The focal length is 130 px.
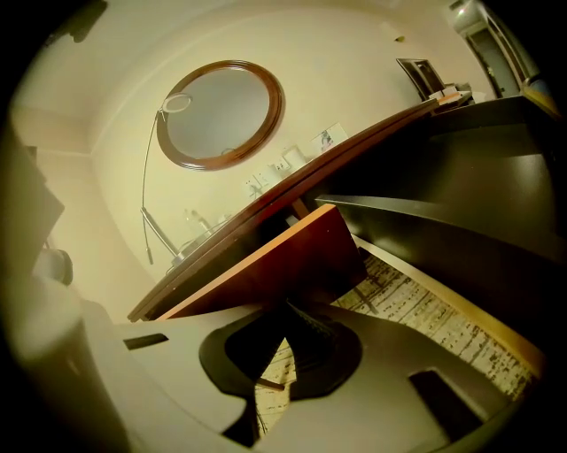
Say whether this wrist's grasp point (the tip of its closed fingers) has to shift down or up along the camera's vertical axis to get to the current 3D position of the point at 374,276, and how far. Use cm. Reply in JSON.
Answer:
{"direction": "down", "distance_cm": 23.7}

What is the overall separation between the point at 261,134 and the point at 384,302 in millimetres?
1118

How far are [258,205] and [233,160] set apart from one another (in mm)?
640

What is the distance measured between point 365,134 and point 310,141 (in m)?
0.621

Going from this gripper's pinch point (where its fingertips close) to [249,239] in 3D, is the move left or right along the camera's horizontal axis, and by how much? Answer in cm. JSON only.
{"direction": "left", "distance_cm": 4.3}

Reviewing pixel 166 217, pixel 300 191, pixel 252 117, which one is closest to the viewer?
pixel 300 191

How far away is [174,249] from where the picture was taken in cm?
45.3

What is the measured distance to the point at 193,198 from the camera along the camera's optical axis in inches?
27.26

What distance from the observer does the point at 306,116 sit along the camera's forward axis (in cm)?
63.0

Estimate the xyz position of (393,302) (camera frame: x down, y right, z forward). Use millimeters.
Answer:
(368, 571, 524)

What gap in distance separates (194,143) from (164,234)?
551 millimetres

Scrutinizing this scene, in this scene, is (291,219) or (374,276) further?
(374,276)

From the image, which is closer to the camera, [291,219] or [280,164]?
[291,219]

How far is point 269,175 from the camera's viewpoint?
2.015ft

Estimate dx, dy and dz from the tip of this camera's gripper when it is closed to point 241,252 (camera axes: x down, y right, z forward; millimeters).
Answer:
(-20, -57, 92)

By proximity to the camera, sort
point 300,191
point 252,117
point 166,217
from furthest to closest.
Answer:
point 166,217 → point 252,117 → point 300,191

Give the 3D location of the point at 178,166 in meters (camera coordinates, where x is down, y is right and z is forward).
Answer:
(-0.387, -0.629, 0.635)

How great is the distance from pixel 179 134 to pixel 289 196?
93.2 centimetres

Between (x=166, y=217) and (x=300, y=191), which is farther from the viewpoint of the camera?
(x=166, y=217)

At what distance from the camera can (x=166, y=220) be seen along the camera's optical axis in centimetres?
70.1

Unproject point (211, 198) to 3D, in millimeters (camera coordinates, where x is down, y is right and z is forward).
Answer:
(-187, -414, 704)

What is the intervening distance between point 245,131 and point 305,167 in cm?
69.2

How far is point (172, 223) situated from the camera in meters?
0.709

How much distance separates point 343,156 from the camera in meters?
0.171

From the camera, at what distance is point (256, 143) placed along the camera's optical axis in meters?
0.642

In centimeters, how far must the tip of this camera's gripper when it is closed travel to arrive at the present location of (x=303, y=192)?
13.4

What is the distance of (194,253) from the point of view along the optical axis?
0.183 m
